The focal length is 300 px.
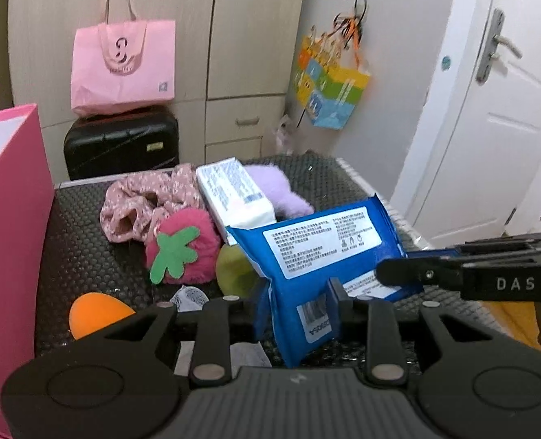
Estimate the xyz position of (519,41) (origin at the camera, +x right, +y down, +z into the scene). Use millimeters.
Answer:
(723, -532, 551)

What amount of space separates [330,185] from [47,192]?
0.337 m

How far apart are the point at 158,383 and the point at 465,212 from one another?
1.212 m

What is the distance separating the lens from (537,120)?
80.1 cm

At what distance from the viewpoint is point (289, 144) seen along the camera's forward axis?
1196 millimetres

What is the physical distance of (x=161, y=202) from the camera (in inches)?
10.41

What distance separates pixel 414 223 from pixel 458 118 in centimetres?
37.0

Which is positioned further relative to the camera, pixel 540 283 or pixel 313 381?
pixel 540 283

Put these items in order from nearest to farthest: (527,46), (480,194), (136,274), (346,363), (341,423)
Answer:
(341,423) → (346,363) → (136,274) → (527,46) → (480,194)

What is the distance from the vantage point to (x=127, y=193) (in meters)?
0.269

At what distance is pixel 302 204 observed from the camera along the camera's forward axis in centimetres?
27.5

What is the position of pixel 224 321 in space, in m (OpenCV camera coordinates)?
(-0.015, 0.032, 0.092)

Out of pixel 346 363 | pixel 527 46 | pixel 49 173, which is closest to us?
pixel 346 363

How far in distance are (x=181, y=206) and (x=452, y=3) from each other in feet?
2.299

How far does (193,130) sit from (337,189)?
2.850ft

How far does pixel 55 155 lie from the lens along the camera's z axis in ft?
2.791

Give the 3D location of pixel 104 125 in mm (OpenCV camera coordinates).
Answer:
(-478, -261, 748)

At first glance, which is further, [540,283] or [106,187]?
[106,187]

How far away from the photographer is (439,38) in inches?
20.69

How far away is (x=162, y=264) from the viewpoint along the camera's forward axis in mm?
214

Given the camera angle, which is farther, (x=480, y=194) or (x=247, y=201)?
(x=480, y=194)

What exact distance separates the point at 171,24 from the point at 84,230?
0.760 metres

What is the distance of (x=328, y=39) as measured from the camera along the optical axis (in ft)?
2.568
